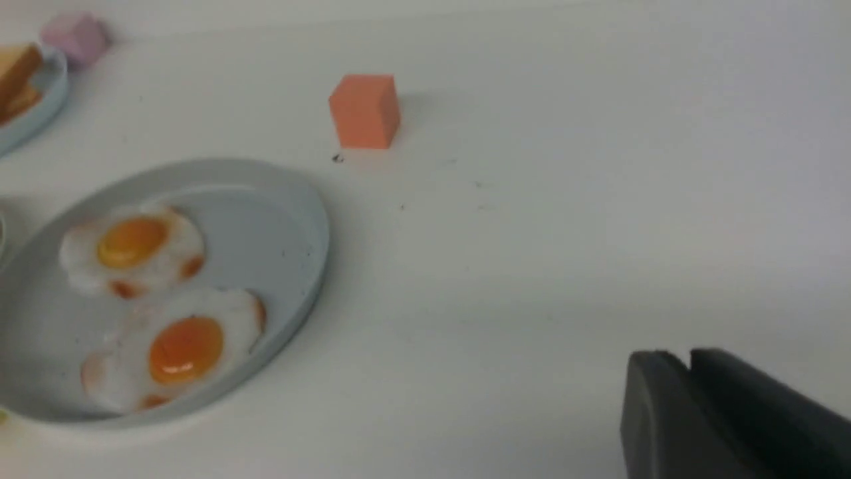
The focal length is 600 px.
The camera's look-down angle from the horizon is 43 degrees.
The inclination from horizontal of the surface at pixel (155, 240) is 11 degrees.
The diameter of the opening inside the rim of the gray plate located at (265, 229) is 18.3 centimeters.
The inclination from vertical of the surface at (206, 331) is 80 degrees.
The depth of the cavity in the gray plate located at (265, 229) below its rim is 1.5 centimeters.
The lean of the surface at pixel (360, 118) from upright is 1 degree.
